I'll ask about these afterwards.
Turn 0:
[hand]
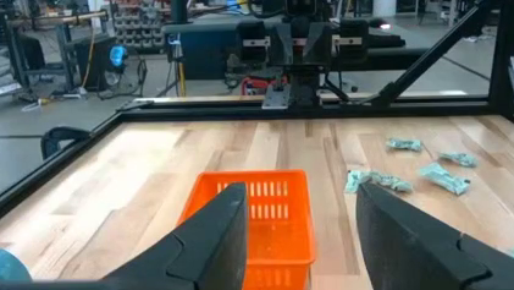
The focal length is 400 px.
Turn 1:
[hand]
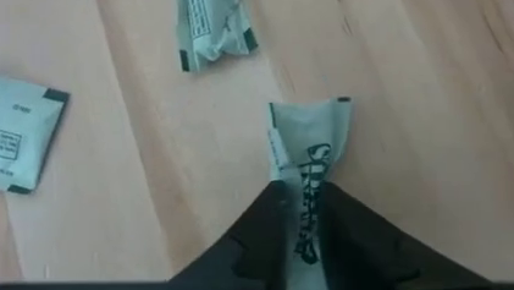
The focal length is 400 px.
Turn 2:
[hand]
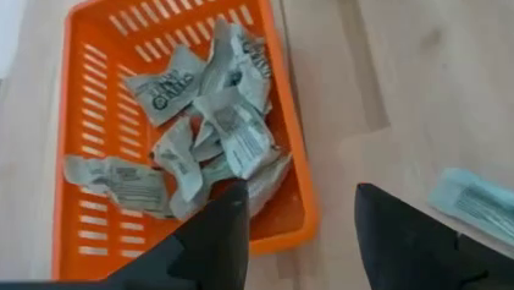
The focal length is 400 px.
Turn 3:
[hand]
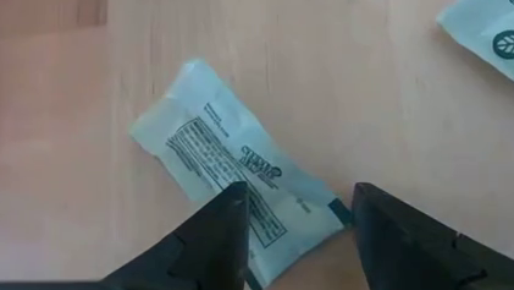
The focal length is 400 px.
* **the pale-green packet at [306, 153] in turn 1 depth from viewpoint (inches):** 4.3
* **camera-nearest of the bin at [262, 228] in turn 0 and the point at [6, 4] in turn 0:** bin at [262, 228] in turn 0
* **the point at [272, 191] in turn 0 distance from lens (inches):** 13.7
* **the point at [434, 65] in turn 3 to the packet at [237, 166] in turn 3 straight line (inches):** 2.6
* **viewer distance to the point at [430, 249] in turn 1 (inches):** 2.7
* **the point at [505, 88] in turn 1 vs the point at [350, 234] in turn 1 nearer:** point at [350, 234] in turn 1
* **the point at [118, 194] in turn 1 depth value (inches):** 4.6
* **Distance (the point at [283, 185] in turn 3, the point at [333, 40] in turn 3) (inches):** 1.9
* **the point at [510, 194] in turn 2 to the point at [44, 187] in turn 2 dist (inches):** 10.2
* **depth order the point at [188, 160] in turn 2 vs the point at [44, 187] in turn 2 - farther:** point at [44, 187] in turn 2
